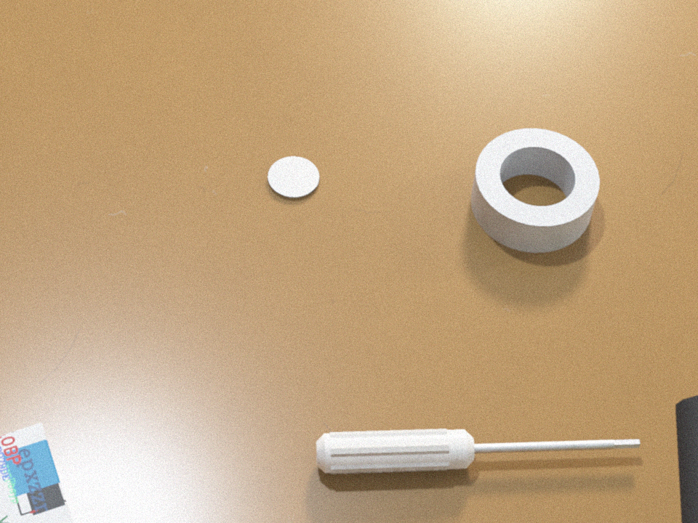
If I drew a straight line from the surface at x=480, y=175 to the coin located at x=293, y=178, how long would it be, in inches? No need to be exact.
roughly 3 inches
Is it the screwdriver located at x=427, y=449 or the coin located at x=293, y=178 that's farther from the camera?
the coin
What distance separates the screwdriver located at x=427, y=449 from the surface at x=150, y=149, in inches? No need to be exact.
roughly 8 inches
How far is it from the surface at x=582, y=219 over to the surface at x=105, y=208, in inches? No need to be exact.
roughly 8 inches
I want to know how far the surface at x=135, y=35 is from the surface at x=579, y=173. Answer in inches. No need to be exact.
roughly 8 inches
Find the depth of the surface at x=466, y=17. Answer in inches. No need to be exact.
roughly 27 inches
